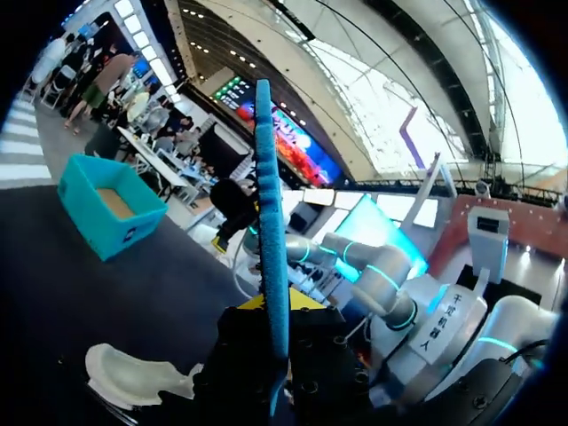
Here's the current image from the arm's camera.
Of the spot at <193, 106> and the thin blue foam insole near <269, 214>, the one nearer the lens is the thin blue foam insole near <269, 214>.
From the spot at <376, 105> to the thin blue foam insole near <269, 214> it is 580 cm.
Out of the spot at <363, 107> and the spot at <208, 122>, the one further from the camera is the spot at <208, 122>.
